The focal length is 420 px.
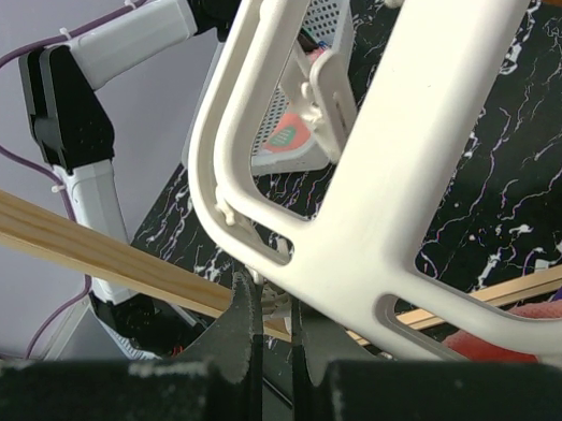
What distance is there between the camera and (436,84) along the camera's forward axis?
0.301ft

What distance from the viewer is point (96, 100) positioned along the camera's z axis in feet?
1.586

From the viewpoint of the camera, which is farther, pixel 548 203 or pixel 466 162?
pixel 466 162

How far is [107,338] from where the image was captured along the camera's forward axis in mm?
786

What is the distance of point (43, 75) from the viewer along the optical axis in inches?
17.89

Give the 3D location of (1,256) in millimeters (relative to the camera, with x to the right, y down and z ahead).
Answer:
(-510, 83, 761)

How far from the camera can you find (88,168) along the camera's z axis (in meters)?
0.503

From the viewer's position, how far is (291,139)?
713mm

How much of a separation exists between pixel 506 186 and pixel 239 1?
0.439 m

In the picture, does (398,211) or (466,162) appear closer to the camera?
(398,211)

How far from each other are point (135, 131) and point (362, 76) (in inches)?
17.54

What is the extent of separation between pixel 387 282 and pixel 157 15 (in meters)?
0.537

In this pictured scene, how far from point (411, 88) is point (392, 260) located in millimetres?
39

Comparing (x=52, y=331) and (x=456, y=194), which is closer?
(x=456, y=194)

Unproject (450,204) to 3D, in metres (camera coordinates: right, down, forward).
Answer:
(0.216, -0.007, 0.534)

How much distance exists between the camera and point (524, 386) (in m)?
0.032

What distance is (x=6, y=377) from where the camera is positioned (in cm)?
3.3
